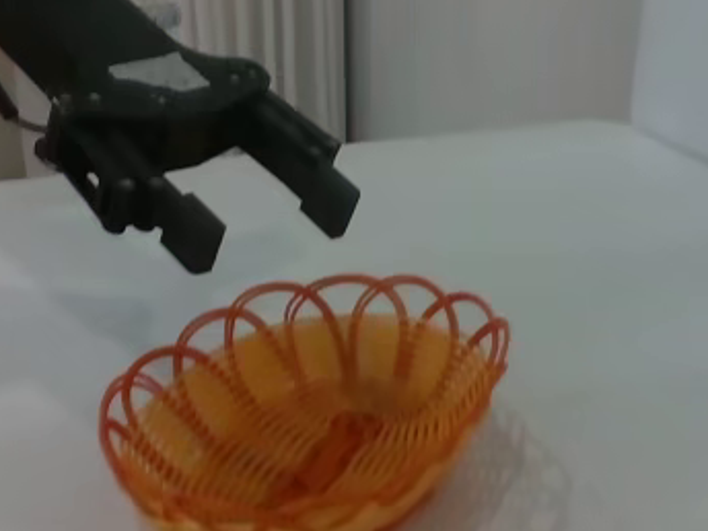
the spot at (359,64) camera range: 180cm
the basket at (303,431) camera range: 44cm
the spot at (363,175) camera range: 77cm
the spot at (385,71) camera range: 169cm
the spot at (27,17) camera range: 46cm
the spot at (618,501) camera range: 44cm
